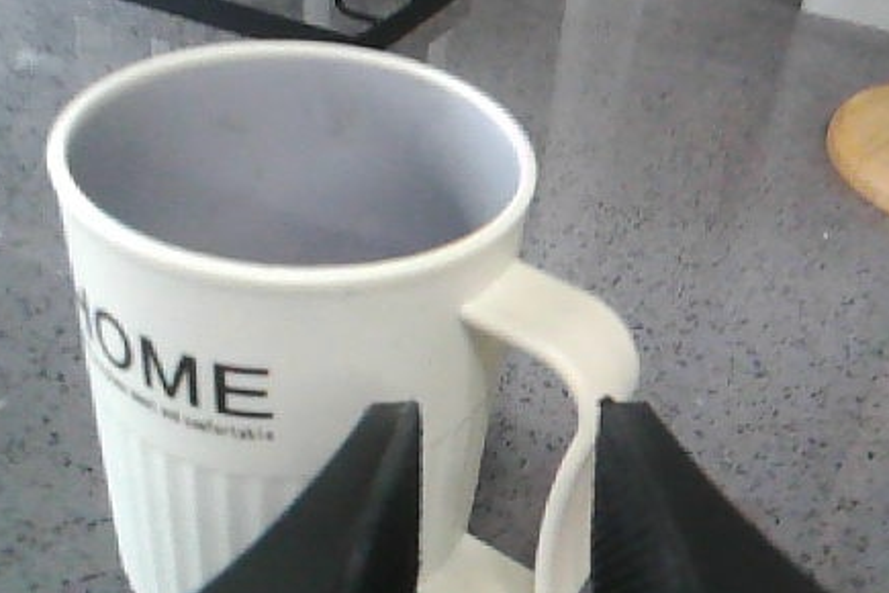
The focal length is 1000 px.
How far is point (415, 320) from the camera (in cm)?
15.9
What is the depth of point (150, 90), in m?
0.191
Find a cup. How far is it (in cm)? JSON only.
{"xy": [293, 213], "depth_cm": 22.4}
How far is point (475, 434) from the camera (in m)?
0.191
